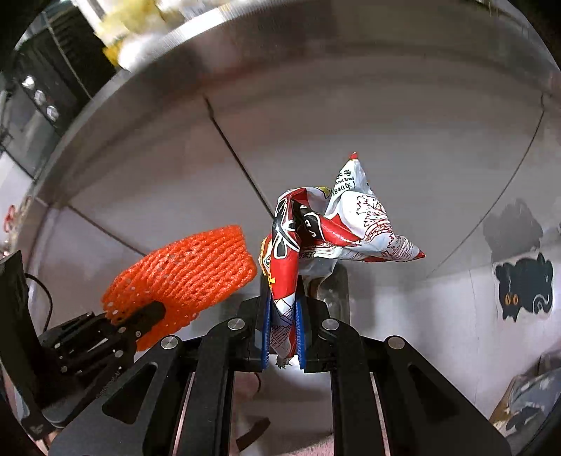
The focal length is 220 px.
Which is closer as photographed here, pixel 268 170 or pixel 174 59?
pixel 174 59

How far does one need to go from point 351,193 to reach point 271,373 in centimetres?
80.8

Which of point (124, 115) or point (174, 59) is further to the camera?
point (124, 115)

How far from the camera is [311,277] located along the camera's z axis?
0.118 meters

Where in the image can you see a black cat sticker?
[522,287]

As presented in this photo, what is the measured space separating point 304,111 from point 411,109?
3.53 inches

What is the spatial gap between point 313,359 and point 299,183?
0.637ft

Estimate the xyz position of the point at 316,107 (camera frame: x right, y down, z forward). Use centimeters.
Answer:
(2.8, -9.5, 14.6)

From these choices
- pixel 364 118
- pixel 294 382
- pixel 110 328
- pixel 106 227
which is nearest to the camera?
pixel 110 328

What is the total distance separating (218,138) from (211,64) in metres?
0.081

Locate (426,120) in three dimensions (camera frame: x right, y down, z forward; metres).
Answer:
(0.125, -0.094, 0.135)

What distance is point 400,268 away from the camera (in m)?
0.503

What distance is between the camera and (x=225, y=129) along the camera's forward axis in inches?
6.62

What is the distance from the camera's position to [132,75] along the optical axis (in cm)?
8.8

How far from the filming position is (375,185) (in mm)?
223

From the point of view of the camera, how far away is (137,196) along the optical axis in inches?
9.93

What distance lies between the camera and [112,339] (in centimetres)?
10.2

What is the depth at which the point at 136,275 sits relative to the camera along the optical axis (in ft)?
0.460
